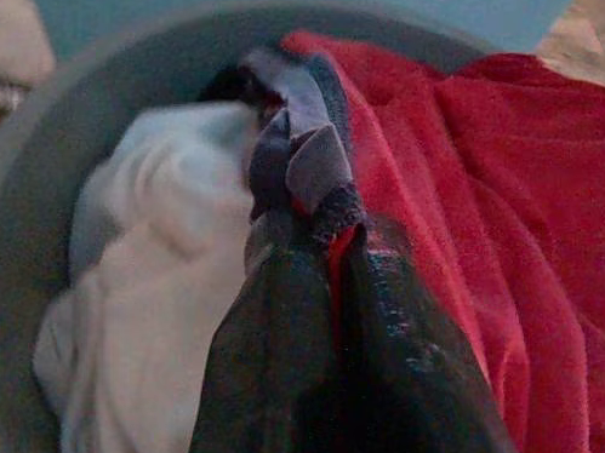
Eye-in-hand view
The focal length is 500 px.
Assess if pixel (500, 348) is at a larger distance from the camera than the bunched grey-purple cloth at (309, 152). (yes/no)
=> Yes.
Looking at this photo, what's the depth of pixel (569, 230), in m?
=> 0.182 m.
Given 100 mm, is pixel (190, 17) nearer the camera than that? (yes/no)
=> No.
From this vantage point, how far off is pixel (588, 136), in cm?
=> 22.2 cm.
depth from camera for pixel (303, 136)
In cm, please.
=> 10.2 cm.
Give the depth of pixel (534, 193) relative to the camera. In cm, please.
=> 19.3 cm.
